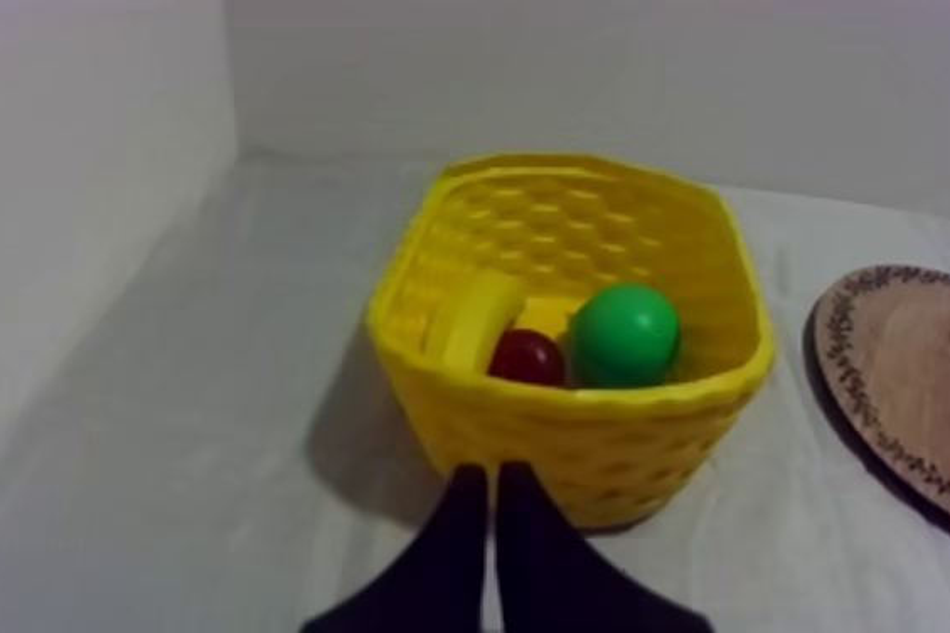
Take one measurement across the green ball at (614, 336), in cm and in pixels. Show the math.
Real span ≈ 6.7 cm
Opposite edges: (568, 336), (679, 336)
Span in pixels = 679 − 568 = 111 px
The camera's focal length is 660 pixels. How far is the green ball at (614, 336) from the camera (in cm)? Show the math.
Depth = focal length × real span ÷ span in pixels = 660 × 6.7 ÷ 111 = 39.8 cm
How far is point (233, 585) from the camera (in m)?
0.296
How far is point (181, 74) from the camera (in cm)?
57.9
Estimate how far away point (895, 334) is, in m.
0.444
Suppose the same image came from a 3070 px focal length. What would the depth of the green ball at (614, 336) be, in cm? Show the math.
Depth = focal length × real span ÷ span in pixels = 3070 × 6.7 ÷ 111 = 185.3 cm
